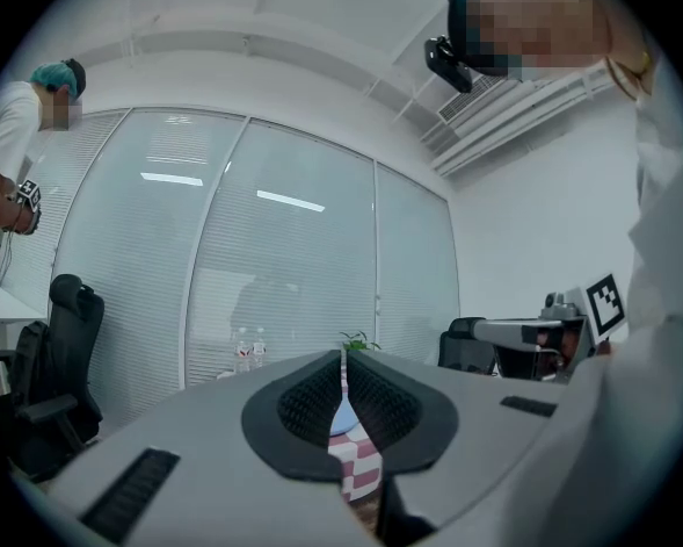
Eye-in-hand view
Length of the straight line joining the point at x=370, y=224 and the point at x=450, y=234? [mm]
approx. 1124 millimeters
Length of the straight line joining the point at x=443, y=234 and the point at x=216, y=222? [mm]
approx. 1942 millimeters
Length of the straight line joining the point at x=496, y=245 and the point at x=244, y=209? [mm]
approx. 2193 millimeters
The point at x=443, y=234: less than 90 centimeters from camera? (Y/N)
N
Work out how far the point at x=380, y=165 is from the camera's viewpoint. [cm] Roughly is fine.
approx. 139 centimeters
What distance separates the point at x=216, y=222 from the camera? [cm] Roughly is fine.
approx. 78 centimeters
